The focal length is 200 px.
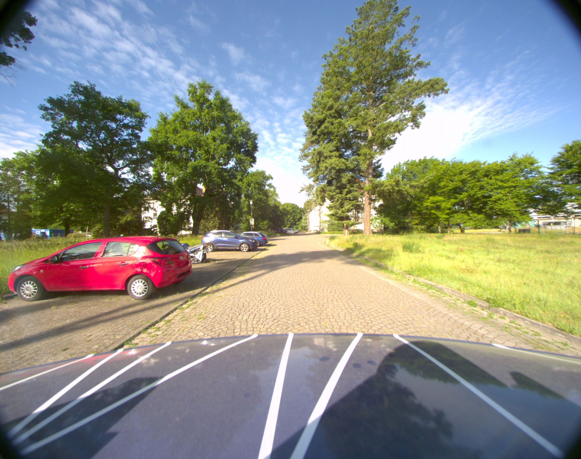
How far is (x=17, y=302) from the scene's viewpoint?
465 cm

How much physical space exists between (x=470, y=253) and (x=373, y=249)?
4.50 meters

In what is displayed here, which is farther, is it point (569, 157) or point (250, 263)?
point (569, 157)

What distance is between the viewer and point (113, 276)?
463 centimetres

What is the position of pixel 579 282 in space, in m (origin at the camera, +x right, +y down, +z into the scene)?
(7.70, 1.36, 5.45)

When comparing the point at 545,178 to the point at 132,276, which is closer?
the point at 132,276

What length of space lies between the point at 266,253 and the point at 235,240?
7.94 ft

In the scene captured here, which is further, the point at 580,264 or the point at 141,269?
the point at 580,264

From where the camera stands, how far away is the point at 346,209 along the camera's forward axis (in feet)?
82.2

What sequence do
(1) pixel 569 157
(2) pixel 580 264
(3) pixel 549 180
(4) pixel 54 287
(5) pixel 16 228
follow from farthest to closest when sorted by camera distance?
(5) pixel 16 228 > (3) pixel 549 180 > (1) pixel 569 157 > (2) pixel 580 264 > (4) pixel 54 287

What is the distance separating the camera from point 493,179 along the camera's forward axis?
2523 cm

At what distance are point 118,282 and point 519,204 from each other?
39843 mm

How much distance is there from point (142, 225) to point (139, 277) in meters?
35.1

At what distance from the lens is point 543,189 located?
20.4 m

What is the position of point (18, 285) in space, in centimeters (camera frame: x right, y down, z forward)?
(-639, 125, 477)

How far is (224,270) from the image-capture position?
876 cm

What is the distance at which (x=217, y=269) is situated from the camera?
9.16 m

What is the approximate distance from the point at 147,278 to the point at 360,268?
767 centimetres

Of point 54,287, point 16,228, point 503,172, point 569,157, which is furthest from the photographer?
point 16,228

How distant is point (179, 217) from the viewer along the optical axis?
32.6m

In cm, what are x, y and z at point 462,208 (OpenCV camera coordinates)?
(2623, -358, 3130)

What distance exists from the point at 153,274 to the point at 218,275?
3289 millimetres

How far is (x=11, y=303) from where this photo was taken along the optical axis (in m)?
4.90
